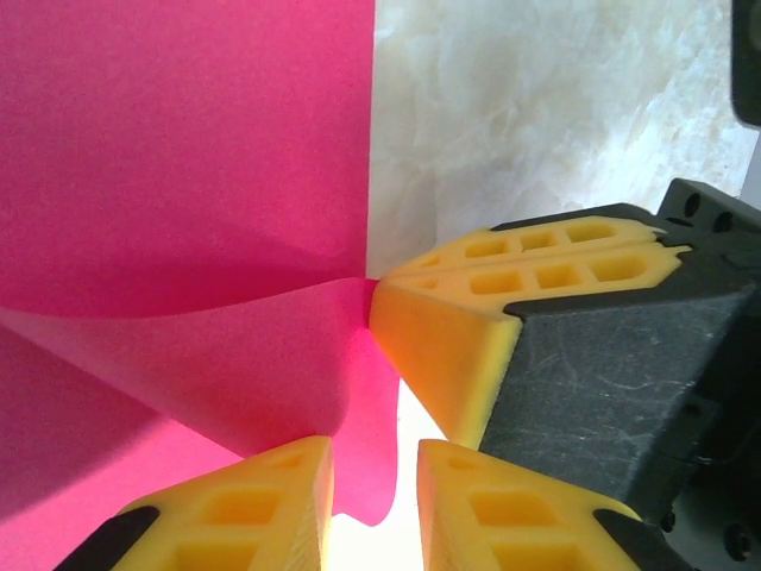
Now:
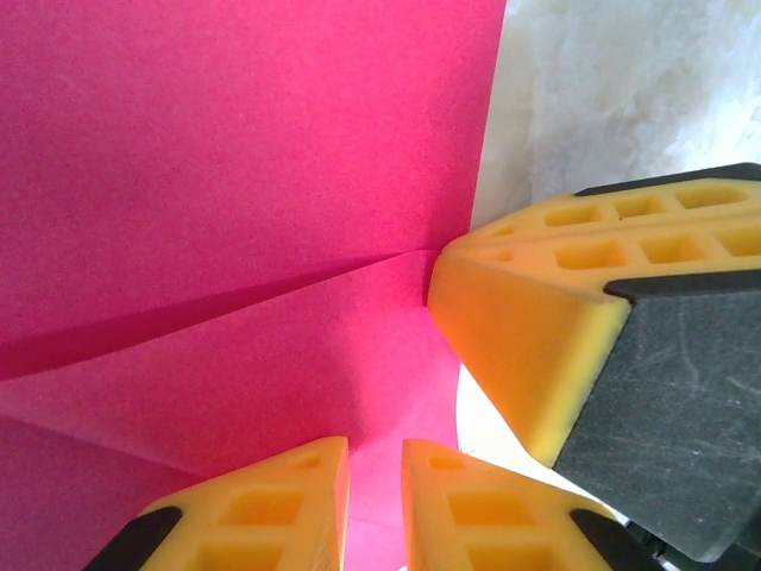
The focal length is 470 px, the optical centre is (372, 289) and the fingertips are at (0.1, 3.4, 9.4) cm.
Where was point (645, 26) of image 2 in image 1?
[516, 41]
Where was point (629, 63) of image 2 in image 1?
[505, 75]
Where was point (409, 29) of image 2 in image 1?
[287, 48]
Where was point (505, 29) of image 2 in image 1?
[381, 48]
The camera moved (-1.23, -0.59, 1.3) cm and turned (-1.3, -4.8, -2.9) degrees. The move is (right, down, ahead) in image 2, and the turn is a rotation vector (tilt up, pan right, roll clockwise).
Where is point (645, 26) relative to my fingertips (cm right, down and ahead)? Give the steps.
Same point in image 1: (516, 41)
Lens distortion: small
Corrected for the turn = (516, 41) rotated by (1.3, 4.8, 2.9) degrees = (576, 28)
Parallax in x = 576 - 645 = -69 px
Pixels from centre = 576 - 372 = 204 px
Depth = (focal length * move right - pixels from centre * move ahead) / parallax = (470 * (-1.23) - 204 * 1.3) / (-69) = (-578.1 - 265.2) / (-69) = -843.3 / (-69) = 12.2 cm
Right of the camera = (x - centre x) * depth / focal length = (645 - 372) * 12.2 / 470 = 7.1 cm
Down from the camera = (y - centre y) * depth / focal length = (26 - 289) * 12.2 / 470 = -6.8 cm
From the fingertips = (right, down, depth) - fingertips = (7.1, -6.8, 12.2) - (0.1, 3.4, 9.4) = (7.0, -10.2, 2.8) cm
Between the fingers? no
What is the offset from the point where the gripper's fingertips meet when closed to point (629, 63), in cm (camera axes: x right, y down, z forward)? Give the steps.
Same point in image 1: (505, 75)
Lens distortion: small
Corrected for the turn = (505, 75) rotated by (1.3, 4.8, 2.9) degrees = (562, 64)
Parallax in x = 562 - 629 = -67 px
Pixels from centre = 562 - 372 = 190 px
Depth = (focal length * move right - pixels from centre * move ahead) / parallax = (470 * (-1.23) - 190 * 1.3) / (-67) = (-578.1 - 247) / (-67) = -825.1 / (-67) = 12.3 cm
Right of the camera = (x - centre x) * depth / focal length = (629 - 372) * 12.3 / 470 = 6.7 cm
Down from the camera = (y - centre y) * depth / focal length = (63 - 289) * 12.3 / 470 = -5.9 cm
From the fingertips = (right, down, depth) - fingertips = (6.7, -5.9, 12.3) - (0.1, 3.4, 9.4) = (6.6, -9.3, 2.9) cm
Between the fingers? no
